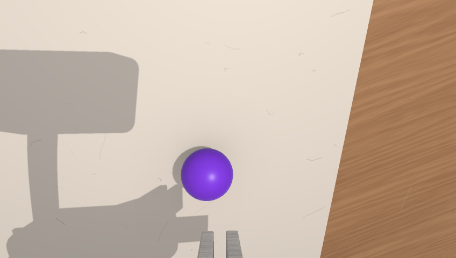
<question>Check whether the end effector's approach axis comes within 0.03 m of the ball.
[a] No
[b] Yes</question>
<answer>b</answer>
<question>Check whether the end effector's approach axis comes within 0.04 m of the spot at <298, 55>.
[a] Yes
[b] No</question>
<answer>b</answer>
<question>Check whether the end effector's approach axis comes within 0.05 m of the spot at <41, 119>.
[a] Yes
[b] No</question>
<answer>b</answer>
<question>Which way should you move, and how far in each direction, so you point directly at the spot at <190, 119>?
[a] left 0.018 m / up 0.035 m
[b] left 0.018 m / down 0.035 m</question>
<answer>a</answer>
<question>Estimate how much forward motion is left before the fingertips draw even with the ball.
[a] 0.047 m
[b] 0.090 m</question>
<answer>a</answer>
